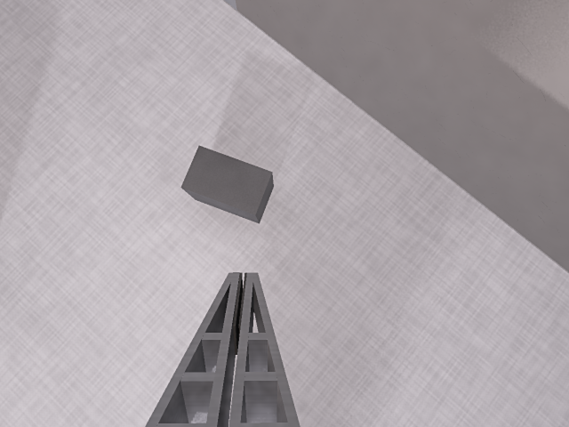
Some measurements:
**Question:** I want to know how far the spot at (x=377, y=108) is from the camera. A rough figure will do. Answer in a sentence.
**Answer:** From the lens, the spot at (x=377, y=108) is about 65 centimetres away.

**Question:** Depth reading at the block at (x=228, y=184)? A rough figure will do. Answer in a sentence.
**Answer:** From where the picture was taken, the block at (x=228, y=184) is about 25 centimetres away.

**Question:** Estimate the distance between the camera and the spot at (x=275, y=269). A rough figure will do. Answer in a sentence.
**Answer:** The estimated depth of the spot at (x=275, y=269) from the camera is 28 centimetres.

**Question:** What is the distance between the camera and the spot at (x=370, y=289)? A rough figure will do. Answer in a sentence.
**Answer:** Relative to the camera, the spot at (x=370, y=289) sits at a depth of 28 centimetres.

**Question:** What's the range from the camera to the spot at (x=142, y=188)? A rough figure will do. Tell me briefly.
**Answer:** The scene depth at the spot at (x=142, y=188) is 29 centimetres.

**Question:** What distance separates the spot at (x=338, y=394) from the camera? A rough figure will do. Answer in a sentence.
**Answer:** In camera coordinates, the spot at (x=338, y=394) has a depth of 27 centimetres.

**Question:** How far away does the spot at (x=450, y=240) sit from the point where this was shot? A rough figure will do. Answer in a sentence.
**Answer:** As far as I can tell, the spot at (x=450, y=240) is 28 centimetres from the camera.

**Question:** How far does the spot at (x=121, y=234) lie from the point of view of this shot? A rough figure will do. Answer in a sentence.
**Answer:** The spot at (x=121, y=234) has a depth from the camera of 28 centimetres.

